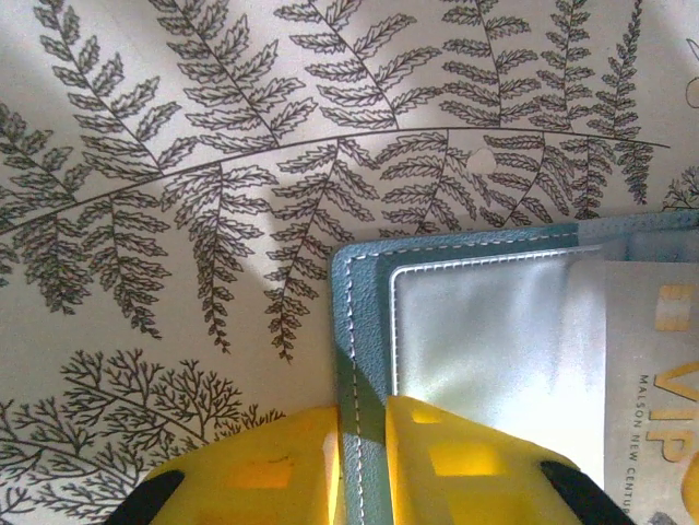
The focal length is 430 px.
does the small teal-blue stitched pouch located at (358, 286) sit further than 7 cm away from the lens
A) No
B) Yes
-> B)
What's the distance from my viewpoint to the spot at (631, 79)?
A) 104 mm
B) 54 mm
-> A)
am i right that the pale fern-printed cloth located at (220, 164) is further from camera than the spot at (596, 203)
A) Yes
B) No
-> B)
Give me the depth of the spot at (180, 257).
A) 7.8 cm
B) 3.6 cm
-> A)
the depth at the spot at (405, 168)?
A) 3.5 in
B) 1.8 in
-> A)
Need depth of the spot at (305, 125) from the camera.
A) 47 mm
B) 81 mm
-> B)
